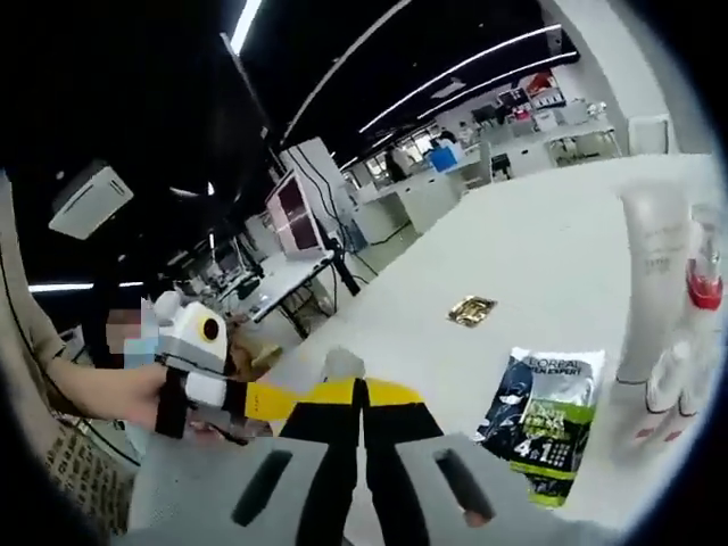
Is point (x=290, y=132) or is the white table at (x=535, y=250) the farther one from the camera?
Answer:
Point (x=290, y=132).
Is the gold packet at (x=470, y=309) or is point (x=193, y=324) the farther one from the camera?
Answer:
The gold packet at (x=470, y=309).
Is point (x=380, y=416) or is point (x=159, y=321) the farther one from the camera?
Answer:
Point (x=159, y=321).
